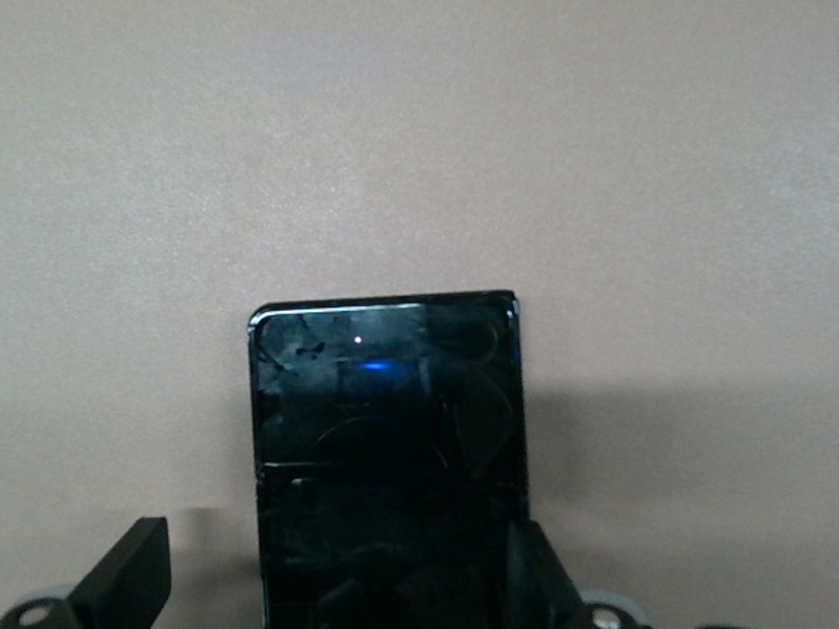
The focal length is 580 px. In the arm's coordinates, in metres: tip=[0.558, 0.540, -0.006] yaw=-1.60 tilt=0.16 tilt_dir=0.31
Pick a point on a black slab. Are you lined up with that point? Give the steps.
Black slab: pixel (386, 488)
Going straight down, the gripper lands at: (343, 535)
Gap right in the picture ~ 0.013 m
Gap up in the picture ~ 0.017 m
Picture right, in the arm's axes = (cos(yaw), sin(yaw)) = (cos(-1.60), sin(-1.60)) = (-0.029, -1.000)
Picture up, in the arm's axes = (-sin(yaw), cos(yaw)) = (1.000, -0.029)
Move = gap right * picture right + gap up * picture up = 0.013 * (-0.029, -1.000) + 0.017 * (1.000, -0.029) = (0.017, -0.013) m
Target = tip + move = (0.558, 0.540) + (0.017, -0.013) = (0.575, 0.527) m
Distance to move = sqrt(0.017**2 + (-0.013)**2) = 0.021 m
Lined up (within 0.02 m)? 0.021 >= 0.02, so no
